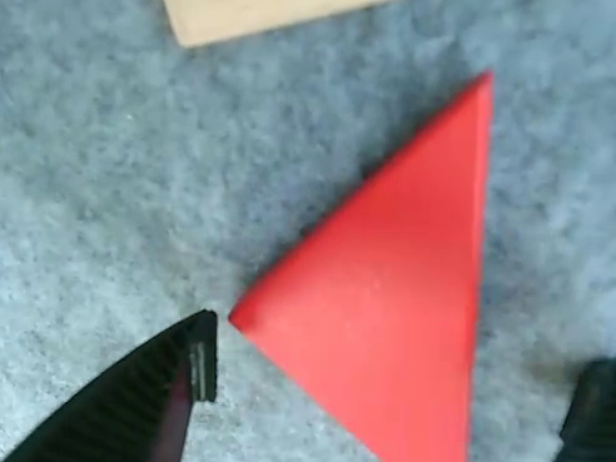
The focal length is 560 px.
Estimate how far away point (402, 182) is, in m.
0.09
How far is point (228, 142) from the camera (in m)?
0.10
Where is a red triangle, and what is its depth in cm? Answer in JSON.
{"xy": [363, 314], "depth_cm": 10.5}
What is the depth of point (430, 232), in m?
0.09
